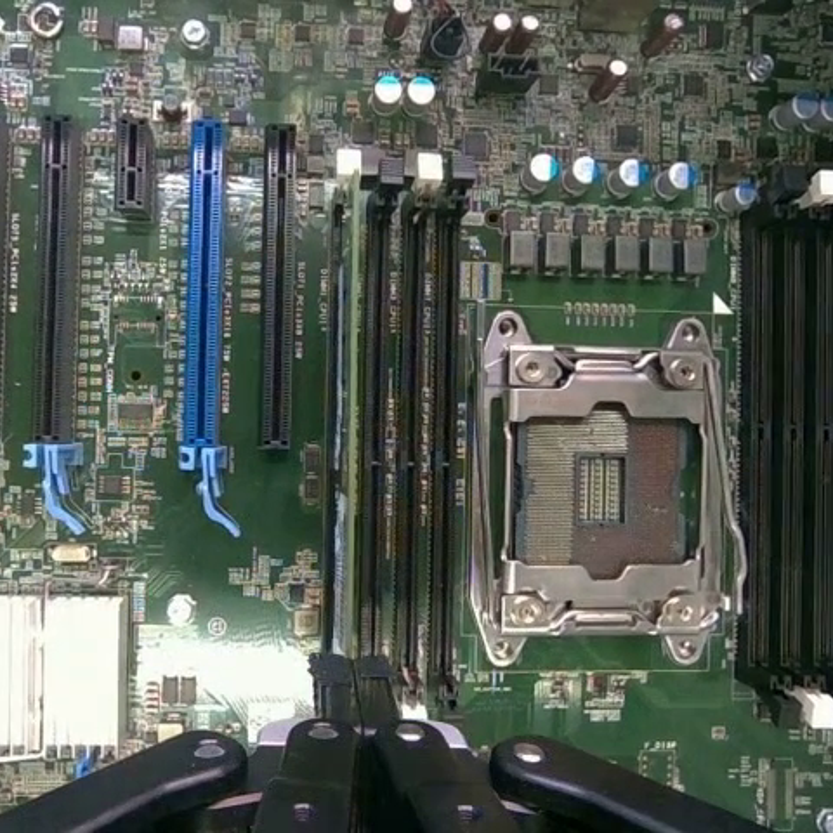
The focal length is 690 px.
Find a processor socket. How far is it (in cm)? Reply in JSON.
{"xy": [599, 485], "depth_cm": 19.9}
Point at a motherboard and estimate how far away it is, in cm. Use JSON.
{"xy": [224, 342], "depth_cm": 19.6}
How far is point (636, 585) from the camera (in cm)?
19.8
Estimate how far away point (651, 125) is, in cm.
20.5
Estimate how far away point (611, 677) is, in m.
0.201
